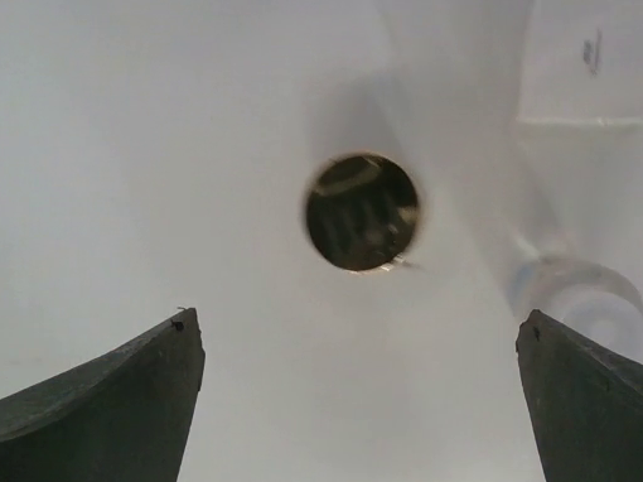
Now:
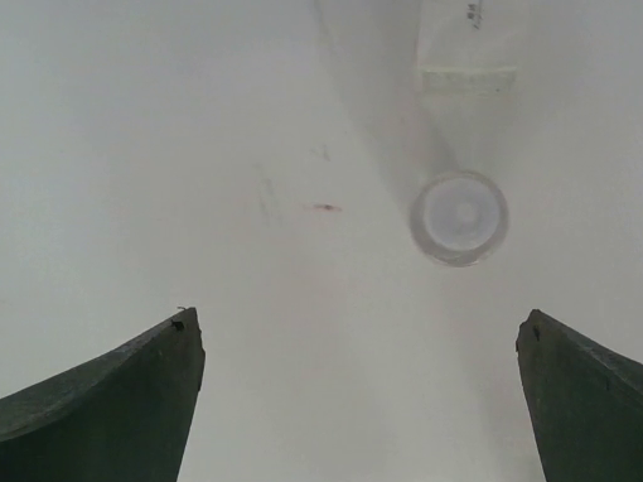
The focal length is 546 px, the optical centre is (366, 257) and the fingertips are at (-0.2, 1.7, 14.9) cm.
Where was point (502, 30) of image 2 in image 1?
[623, 72]
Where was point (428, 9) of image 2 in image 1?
[533, 46]
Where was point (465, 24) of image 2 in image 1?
[580, 66]
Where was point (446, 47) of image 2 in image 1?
[556, 92]
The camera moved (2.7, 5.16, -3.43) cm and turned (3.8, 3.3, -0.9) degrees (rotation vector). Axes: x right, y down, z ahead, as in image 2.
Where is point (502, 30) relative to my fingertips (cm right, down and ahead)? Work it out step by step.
Same point in image 1: (623, 72)
Lens distortion: small
With the camera's turn undone = (623, 72) rotated by (-3.8, -3.3, 0.9) degrees = (583, 119)
Parallax in y = 119 − 30 = 89 px
Pixels from centre = 119 − 257 = -138 px
Depth = (focal length × move down − pixels from centre × move ahead) ÷ parallax = (546 × 5.16 − (-138) × (-3.43)) ÷ 89 = (2817.36 − 473.34) ÷ 89 = 2344.02 ÷ 89 = 26.3 cm
Right of the camera = (x − centre x) × depth ÷ focal length = (502 − 366) × 26.3 ÷ 546 = 6.6 cm
Down from the camera = (y − centre y) × depth ÷ focal length = (30 − 257) × 26.3 ÷ 546 = -10.9 cm
Offset = (right, down, depth) − fingertips = (6.6, -10.9, 26.3) − (-0.2, 1.7, 14.9) = (6.8, -12.6, 11.4) cm
Between the fingers? no
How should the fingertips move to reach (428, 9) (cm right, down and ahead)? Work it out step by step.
Same point in image 1: (533, 46)
Lens distortion: small
With the camera's turn undone = (533, 46) rotated by (-3.8, -3.3, 0.9) degrees = (499, 92)
Parallax in y = 92 − 9 = 83 px
Pixels from centre = 92 − 257 = -165 px
Depth = (focal length × move down − pixels from centre × move ahead) ÷ parallax = (546 × 5.16 − (-165) × (-3.43)) ÷ 83 = (2817.36 − 565.95) ÷ 83 = 2251.41 ÷ 83 = 27.1 cm
Right of the camera = (x − centre x) × depth ÷ focal length = (428 − 366) × 27.1 ÷ 546 = 3.1 cm
Down from the camera = (y − centre y) × depth ÷ focal length = (9 − 257) × 27.1 ÷ 546 = -12.3 cm
Offset = (right, down, depth) − fingertips = (3.1, -12.3, 27.1) − (-0.2, 1.7, 14.9) = (3.3, -14.0, 12.2) cm
Between the fingers? no
